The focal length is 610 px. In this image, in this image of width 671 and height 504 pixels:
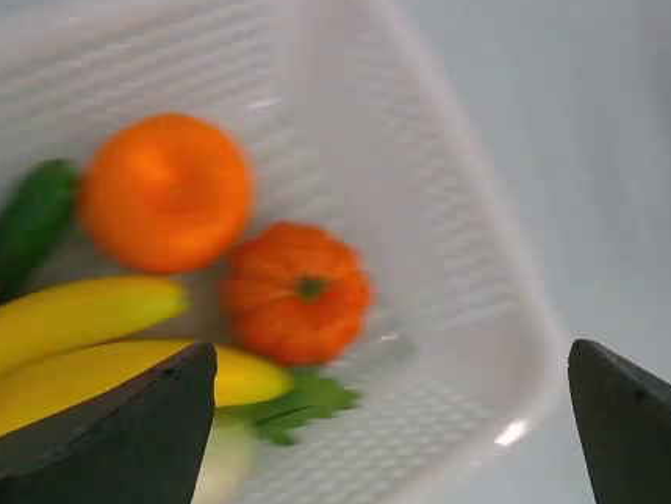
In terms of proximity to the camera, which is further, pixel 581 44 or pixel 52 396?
pixel 581 44

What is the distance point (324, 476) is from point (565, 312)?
204mm

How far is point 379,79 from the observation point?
0.293m

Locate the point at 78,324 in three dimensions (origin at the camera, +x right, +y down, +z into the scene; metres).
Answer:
(-0.110, 0.032, 0.269)

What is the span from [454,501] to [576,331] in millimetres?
141

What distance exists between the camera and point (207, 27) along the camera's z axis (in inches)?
12.01

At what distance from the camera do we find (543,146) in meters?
0.416

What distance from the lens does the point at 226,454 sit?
0.295 meters

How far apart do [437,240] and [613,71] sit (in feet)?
0.798

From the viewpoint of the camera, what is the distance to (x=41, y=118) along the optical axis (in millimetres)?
289

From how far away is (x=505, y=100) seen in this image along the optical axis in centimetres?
41.5

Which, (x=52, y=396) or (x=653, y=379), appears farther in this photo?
(x=52, y=396)

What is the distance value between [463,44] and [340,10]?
0.153 metres

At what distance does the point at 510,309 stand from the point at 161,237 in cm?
17.3

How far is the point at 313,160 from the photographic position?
351 millimetres

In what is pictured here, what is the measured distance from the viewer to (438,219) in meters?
0.303

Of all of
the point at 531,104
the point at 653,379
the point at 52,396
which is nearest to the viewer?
the point at 653,379

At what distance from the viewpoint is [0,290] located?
11.99 inches

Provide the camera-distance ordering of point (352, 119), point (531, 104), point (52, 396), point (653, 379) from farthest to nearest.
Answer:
point (531, 104) → point (352, 119) → point (52, 396) → point (653, 379)

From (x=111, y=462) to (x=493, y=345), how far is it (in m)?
0.238

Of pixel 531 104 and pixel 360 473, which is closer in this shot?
pixel 360 473

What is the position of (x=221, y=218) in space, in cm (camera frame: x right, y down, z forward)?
(-5.6, -1.6, 30.9)

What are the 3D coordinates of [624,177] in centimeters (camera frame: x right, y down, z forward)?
(21.4, -5.5, 42.8)
